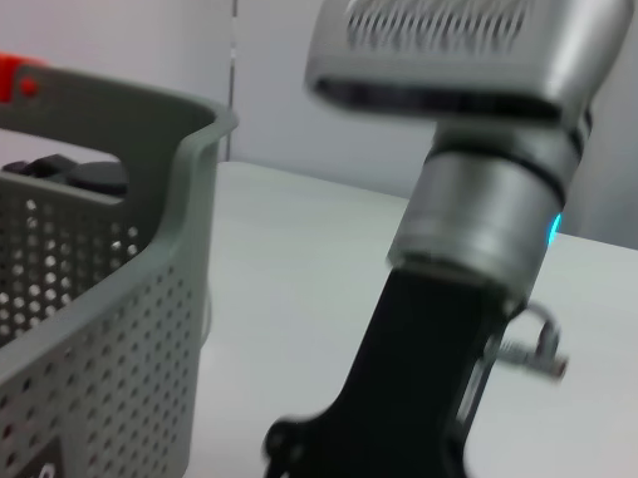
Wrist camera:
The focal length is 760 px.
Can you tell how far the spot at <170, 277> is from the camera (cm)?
I'd say 31.0 cm.
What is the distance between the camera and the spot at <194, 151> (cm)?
Around 29.1 cm.
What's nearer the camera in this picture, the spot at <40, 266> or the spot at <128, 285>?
The spot at <128, 285>, by the look of it.
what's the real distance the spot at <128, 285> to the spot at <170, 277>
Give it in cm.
I'd say 4.9 cm.
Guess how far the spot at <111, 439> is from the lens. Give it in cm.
I'd estimate 28.7 cm.
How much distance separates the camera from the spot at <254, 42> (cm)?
Estimated at 88.0 cm.
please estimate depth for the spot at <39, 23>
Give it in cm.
Maybe 58.2 cm.
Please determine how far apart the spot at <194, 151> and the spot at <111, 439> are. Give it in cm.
~11.3 cm
